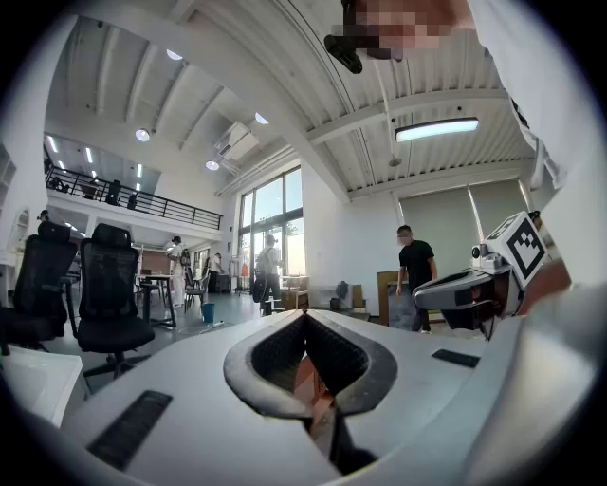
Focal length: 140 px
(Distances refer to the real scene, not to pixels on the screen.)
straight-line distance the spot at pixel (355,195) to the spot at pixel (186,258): 4.70 m.
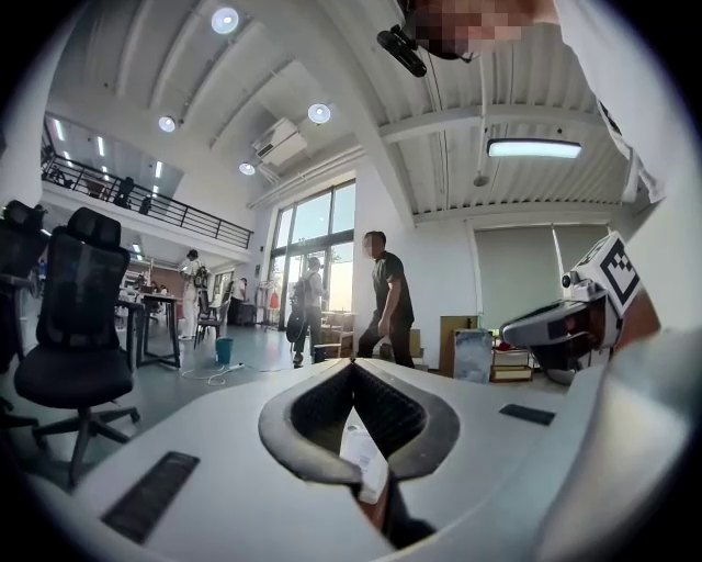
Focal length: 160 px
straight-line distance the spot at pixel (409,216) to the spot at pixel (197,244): 6.44 m.
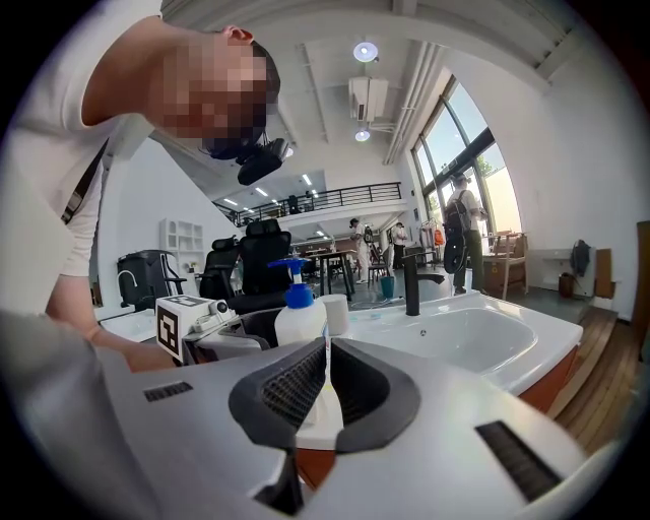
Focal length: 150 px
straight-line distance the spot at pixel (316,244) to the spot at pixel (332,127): 5.47 m.
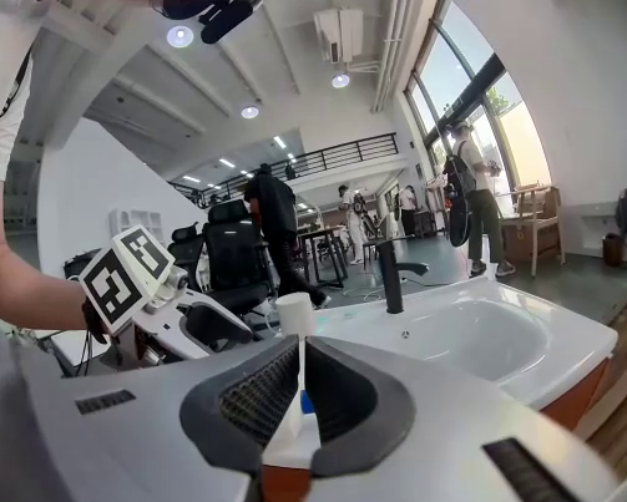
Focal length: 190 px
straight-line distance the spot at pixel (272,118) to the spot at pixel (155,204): 5.42 m.
